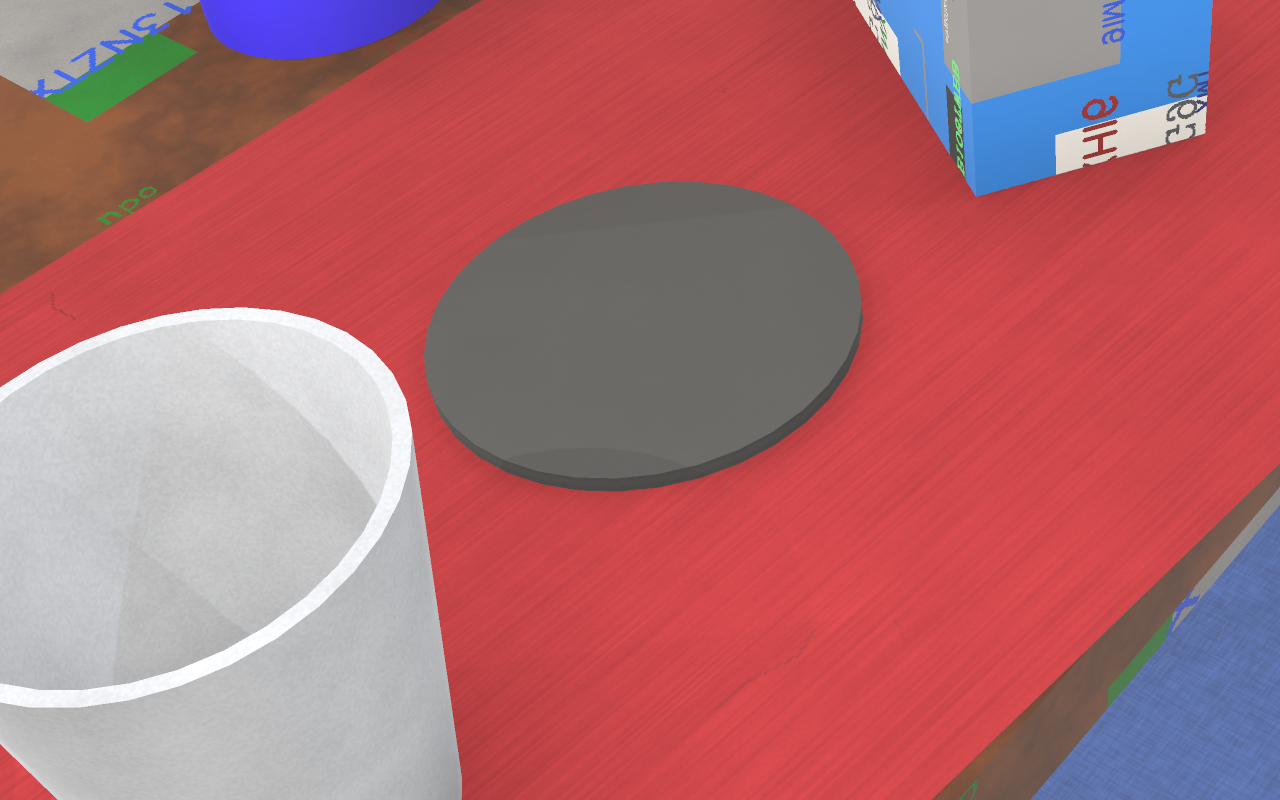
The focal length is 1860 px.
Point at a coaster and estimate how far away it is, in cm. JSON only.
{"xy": [644, 336], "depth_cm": 41.5}
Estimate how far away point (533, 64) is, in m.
0.510
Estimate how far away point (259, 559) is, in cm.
33.9
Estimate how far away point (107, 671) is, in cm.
32.9
